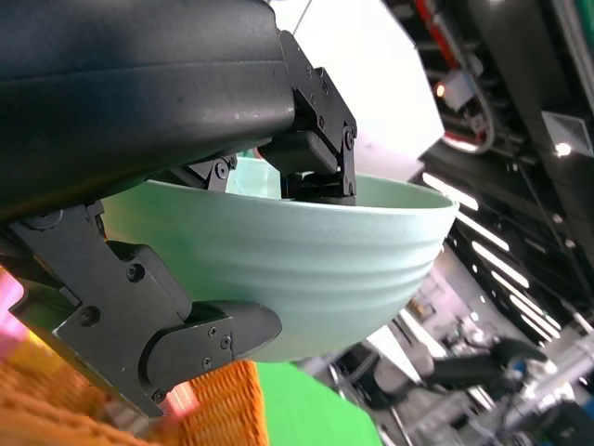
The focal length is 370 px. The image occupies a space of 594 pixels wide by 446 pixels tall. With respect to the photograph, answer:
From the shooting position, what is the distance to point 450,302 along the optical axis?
5.584m

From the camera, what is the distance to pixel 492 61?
159.54 inches

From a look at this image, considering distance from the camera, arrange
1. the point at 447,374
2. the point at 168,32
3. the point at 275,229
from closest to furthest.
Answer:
1. the point at 168,32
2. the point at 275,229
3. the point at 447,374

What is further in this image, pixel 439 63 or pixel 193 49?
pixel 439 63

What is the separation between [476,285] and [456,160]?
2.119 meters

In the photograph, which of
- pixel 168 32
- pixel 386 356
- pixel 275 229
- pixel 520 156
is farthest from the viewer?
pixel 520 156

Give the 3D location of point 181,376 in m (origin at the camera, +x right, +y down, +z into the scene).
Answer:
(-0.034, 0.043, 0.102)

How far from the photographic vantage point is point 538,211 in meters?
4.953

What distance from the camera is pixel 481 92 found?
4.330m

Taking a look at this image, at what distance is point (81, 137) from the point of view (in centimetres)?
6.4

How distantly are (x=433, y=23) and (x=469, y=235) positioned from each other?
11.286ft

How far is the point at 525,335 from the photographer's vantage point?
572.0 centimetres

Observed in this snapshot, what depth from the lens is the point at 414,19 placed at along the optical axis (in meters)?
4.226

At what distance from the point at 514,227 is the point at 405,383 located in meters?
5.170

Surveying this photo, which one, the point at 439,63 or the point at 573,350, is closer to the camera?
the point at 573,350

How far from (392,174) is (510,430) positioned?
2000mm

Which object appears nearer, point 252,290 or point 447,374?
point 252,290

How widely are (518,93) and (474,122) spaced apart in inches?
37.76

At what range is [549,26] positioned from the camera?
3.099 m

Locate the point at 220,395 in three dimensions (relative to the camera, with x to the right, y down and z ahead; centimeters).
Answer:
(-8.7, 18.0, 38.0)

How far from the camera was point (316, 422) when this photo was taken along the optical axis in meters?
0.576

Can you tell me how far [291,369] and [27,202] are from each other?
0.635m

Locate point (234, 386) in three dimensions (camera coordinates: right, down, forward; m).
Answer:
(-0.073, 0.172, 0.382)
